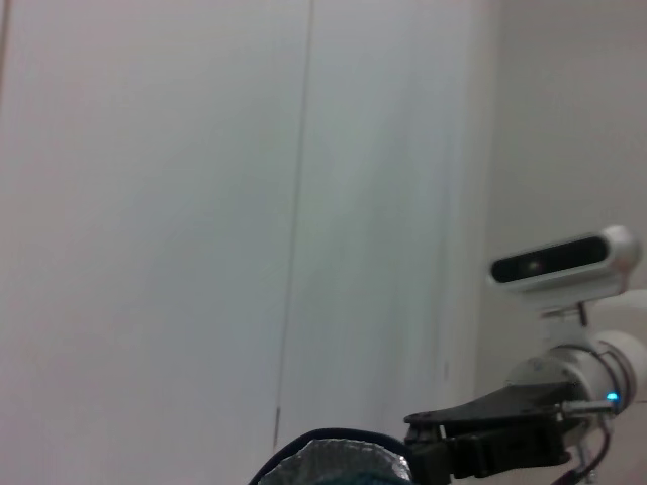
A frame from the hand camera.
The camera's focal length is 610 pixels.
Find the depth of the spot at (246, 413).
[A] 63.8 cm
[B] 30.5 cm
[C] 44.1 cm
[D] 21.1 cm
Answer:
[A]
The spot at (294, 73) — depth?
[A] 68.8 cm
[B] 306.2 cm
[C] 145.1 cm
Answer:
[A]
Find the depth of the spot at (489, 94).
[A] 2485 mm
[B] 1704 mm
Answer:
[B]
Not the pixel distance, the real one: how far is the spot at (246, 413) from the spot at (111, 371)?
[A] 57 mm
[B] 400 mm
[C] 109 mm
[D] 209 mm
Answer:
[D]
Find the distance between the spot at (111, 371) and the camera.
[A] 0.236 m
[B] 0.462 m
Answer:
[B]
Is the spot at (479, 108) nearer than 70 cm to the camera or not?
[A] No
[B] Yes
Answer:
[A]
